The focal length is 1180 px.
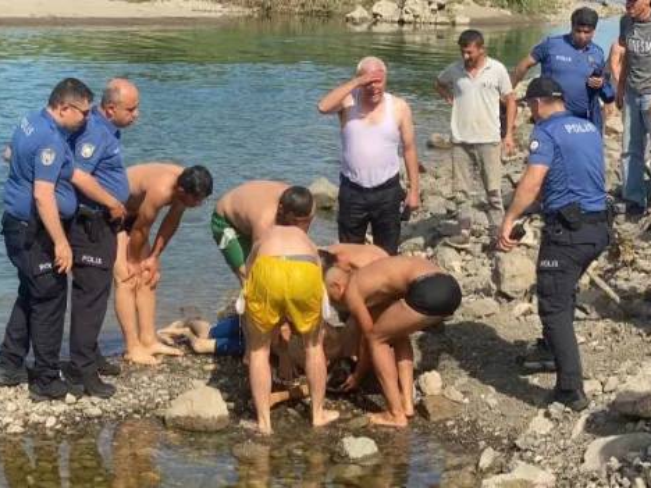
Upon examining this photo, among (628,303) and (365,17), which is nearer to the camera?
(628,303)

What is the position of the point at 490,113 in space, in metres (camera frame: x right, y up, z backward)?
(1.46, 1.16, -10.52)

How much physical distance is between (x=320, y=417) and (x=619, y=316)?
2.71 meters

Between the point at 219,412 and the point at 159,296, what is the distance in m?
3.63

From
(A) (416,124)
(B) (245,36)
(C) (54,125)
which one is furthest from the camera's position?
(B) (245,36)

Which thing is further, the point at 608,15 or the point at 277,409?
the point at 608,15

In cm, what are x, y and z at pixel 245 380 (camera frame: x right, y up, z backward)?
(-56, -95, -827)

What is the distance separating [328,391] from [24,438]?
206 cm

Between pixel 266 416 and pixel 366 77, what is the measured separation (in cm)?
266

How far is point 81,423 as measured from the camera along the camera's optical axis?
24.6 ft

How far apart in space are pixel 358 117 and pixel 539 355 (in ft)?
7.32

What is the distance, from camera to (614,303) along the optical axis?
29.9 feet

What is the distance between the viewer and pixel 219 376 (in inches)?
329

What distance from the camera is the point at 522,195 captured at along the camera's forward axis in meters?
7.27

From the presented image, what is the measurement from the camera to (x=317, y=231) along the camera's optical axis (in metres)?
13.8

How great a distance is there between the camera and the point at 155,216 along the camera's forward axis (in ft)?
27.1

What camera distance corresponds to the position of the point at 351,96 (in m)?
8.92

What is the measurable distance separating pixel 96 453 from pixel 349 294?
6.03ft

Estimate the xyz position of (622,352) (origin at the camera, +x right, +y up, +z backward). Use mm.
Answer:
(2078, -759, -8287)

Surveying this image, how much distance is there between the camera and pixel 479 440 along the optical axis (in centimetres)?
742

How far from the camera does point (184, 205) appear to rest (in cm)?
812

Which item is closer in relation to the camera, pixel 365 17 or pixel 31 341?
pixel 31 341

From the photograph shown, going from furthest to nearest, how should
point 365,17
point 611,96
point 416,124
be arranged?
point 365,17
point 416,124
point 611,96
